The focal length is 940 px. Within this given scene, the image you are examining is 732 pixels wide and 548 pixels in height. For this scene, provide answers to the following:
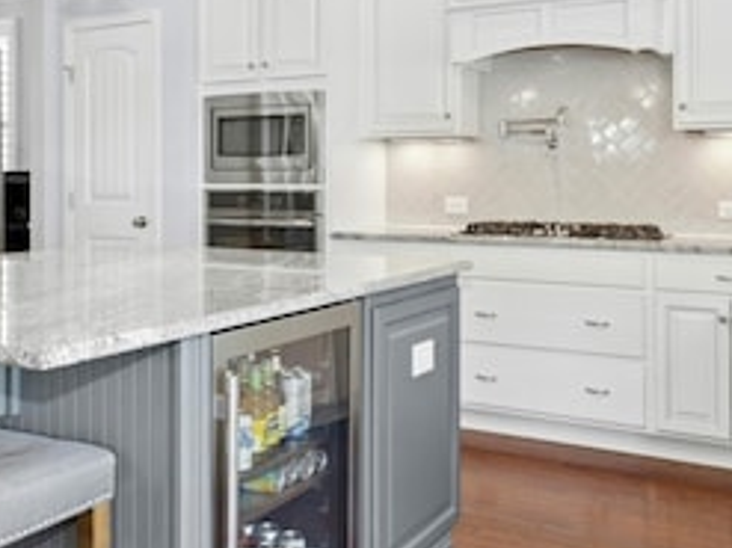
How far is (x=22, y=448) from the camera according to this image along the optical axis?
1725mm

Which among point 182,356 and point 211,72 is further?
point 211,72

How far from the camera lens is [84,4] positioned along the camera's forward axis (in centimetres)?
516

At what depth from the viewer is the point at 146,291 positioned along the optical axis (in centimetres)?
201

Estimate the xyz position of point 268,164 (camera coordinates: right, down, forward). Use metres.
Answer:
(-0.51, -0.57, 4.76)

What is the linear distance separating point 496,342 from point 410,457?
1.73 m

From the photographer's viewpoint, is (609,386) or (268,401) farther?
(609,386)

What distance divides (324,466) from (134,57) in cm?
336

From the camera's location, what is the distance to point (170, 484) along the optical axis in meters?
1.73

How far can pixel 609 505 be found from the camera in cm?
353

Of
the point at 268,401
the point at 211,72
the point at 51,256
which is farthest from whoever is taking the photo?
the point at 211,72

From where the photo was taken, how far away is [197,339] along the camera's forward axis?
1.74 metres

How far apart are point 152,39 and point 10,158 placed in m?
1.27

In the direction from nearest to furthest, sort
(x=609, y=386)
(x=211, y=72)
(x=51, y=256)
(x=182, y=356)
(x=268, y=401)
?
(x=182, y=356) → (x=268, y=401) → (x=51, y=256) → (x=609, y=386) → (x=211, y=72)

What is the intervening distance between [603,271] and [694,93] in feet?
2.84

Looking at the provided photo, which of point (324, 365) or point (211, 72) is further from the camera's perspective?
point (211, 72)

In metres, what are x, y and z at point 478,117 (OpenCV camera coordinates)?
(0.57, -0.81, 4.79)

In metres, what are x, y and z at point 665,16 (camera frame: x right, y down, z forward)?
(1.28, -1.11, 4.03)

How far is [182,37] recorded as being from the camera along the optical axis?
487 centimetres

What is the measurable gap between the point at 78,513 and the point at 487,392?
111 inches

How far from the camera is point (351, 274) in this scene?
2.39 meters

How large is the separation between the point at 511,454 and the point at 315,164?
1.67 metres

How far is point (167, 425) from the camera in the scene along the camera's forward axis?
1723 mm
